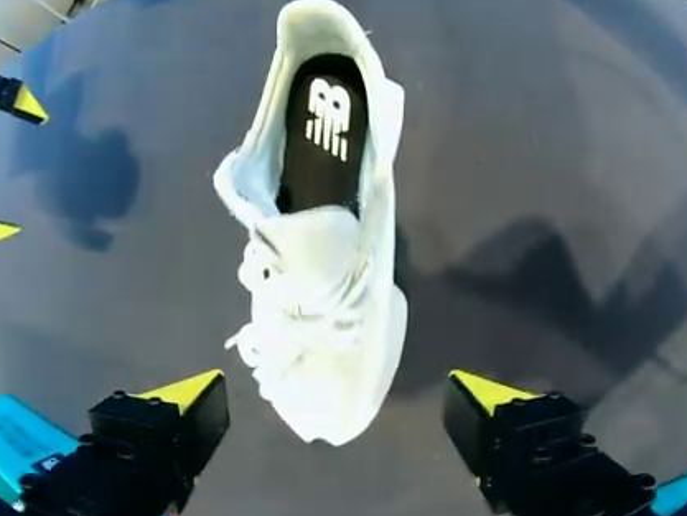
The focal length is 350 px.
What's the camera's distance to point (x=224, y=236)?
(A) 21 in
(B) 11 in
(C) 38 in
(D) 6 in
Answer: B
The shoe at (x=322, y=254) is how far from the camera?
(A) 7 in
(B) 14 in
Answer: A
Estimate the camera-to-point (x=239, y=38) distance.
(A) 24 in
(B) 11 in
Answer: B
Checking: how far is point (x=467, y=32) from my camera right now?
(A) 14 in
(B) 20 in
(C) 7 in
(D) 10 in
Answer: D
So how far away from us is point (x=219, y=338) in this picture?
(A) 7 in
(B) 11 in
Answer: B
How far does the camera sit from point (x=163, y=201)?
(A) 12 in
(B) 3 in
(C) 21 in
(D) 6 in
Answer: A
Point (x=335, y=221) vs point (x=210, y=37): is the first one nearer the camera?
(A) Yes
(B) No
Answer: A
